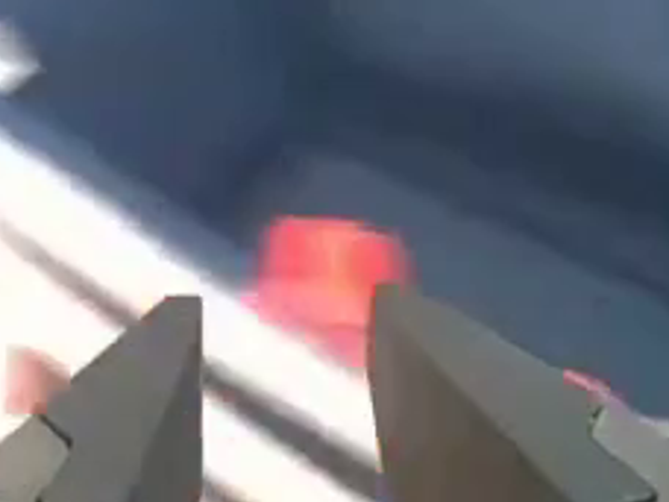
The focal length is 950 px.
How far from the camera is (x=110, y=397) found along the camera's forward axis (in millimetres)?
77

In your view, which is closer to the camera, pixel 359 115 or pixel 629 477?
pixel 629 477

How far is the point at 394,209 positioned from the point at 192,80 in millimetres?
142

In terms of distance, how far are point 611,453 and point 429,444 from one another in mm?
21

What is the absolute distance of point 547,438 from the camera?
7.5 centimetres

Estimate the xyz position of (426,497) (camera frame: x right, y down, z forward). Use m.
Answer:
(0.008, 0.022, 0.091)

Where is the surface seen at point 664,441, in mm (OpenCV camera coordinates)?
(24, 14, 76)

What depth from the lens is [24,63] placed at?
332 mm

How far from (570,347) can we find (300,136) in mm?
166

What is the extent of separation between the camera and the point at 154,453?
0.073m

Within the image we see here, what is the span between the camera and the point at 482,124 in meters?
0.469

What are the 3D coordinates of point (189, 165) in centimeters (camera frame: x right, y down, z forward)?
(-6.8, -3.9, 43.1)

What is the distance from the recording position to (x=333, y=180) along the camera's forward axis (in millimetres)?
513

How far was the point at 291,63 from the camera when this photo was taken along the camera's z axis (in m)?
0.466

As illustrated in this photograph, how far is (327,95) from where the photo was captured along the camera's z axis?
0.497 metres

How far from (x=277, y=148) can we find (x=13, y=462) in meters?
0.423

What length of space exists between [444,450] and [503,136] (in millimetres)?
393

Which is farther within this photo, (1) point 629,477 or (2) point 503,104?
(2) point 503,104

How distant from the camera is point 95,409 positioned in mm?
75

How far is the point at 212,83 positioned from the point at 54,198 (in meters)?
0.201
